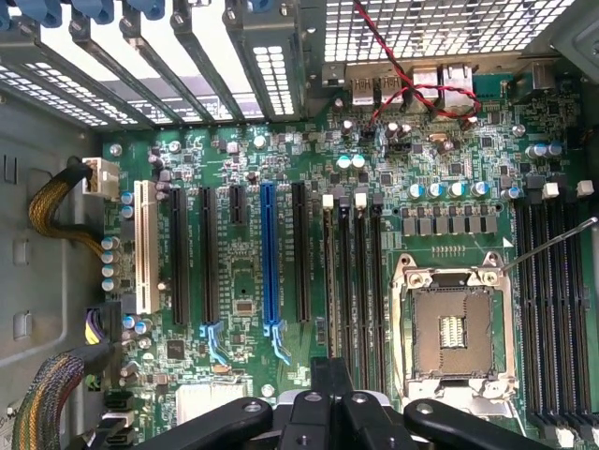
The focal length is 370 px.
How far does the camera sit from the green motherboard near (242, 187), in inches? 9.6
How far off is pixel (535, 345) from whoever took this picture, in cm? 23.3
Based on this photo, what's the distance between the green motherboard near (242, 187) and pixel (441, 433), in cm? 19.0
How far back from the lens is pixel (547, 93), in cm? 23.6
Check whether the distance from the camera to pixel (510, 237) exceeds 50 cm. No
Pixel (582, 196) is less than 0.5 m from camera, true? Yes
